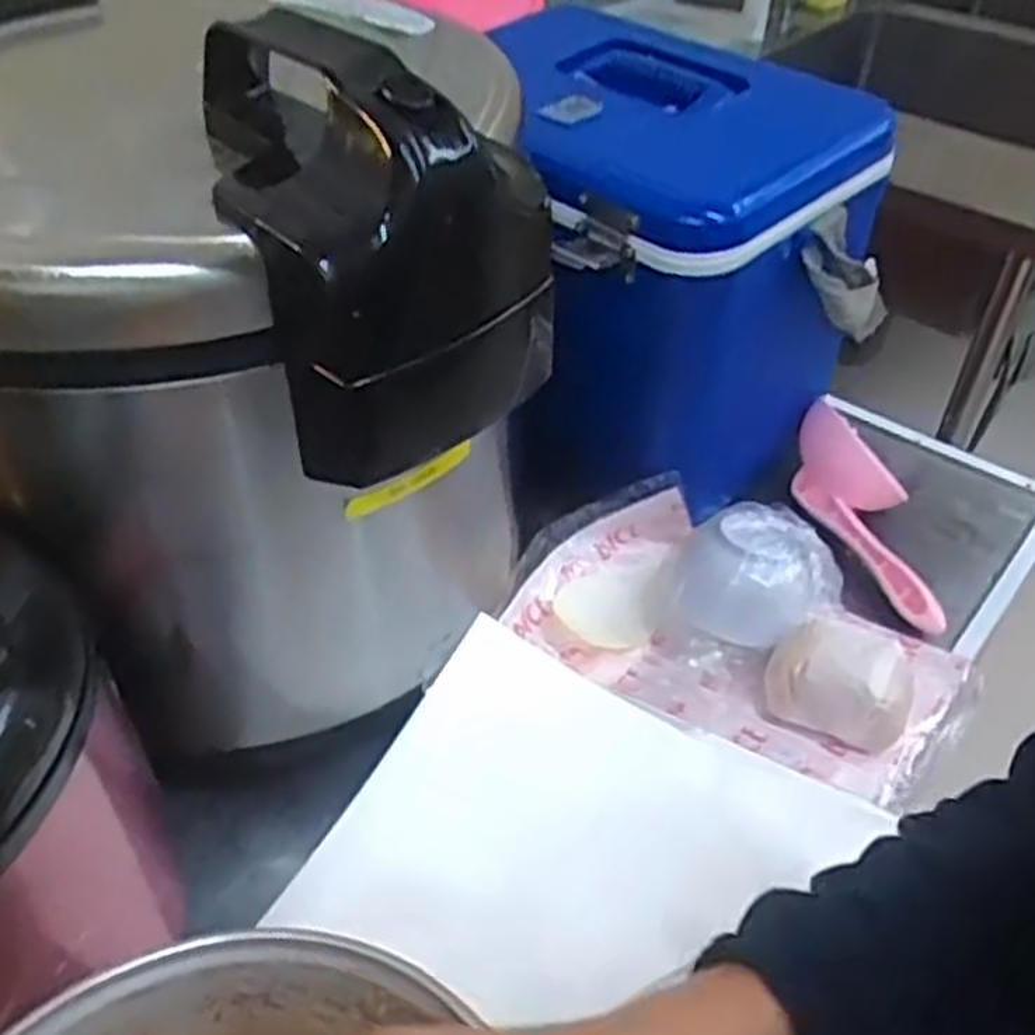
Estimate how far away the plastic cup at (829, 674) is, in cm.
62.8
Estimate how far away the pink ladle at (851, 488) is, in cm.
74.1
